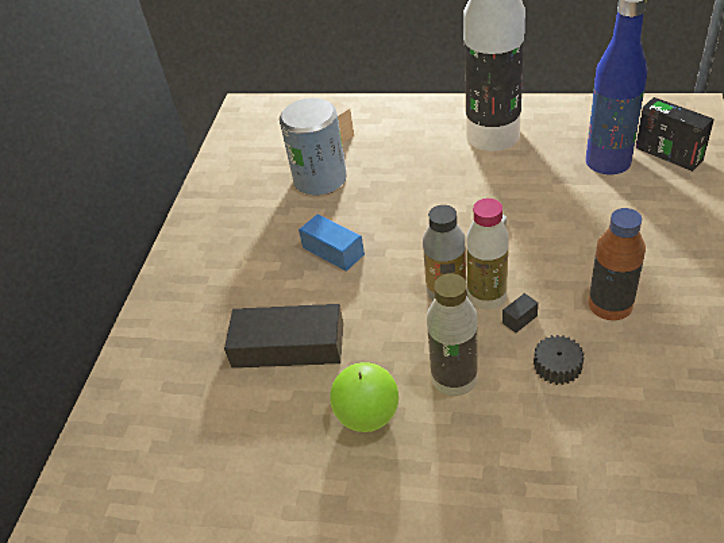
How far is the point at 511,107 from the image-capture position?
3.336 feet

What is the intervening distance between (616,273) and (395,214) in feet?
1.034

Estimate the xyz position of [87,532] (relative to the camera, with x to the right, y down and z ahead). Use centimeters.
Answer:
(-26.0, 24.7, 72.8)

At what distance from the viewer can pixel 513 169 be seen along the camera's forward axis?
102.9cm

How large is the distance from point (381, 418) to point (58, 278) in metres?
0.487

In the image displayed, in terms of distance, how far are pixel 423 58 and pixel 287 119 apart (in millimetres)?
1574

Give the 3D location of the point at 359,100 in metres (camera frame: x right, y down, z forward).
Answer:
(-0.003, -0.263, 1.185)

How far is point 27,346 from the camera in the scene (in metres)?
0.921

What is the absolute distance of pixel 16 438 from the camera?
35.65 inches

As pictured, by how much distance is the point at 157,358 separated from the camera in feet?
2.852

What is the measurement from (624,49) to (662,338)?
338mm

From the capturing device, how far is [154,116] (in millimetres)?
1219

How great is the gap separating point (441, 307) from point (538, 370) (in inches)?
6.02

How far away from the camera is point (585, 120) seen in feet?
3.562

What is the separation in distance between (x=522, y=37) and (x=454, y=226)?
12.03 inches

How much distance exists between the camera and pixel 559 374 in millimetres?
773

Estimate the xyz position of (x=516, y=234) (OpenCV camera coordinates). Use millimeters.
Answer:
(191, -46, 942)

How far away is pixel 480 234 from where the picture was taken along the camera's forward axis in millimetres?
792
